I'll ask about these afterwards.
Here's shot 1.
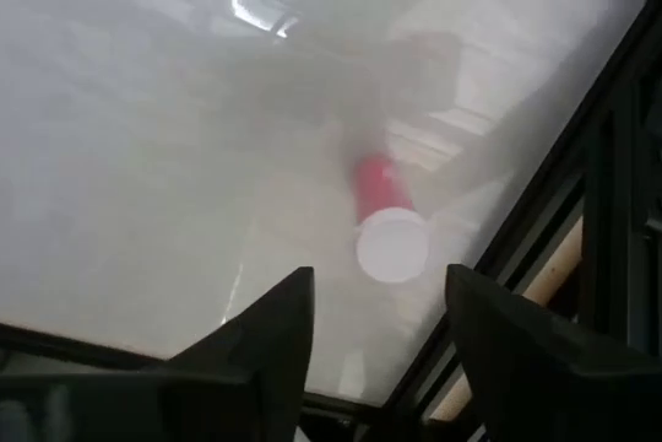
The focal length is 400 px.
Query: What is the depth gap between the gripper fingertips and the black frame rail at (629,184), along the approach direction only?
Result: 1.4 inches
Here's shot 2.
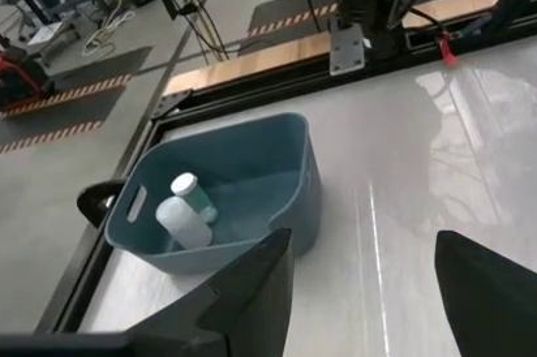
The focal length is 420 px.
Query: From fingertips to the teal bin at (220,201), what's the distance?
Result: 16.4 inches
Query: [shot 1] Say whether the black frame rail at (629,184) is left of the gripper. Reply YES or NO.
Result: NO
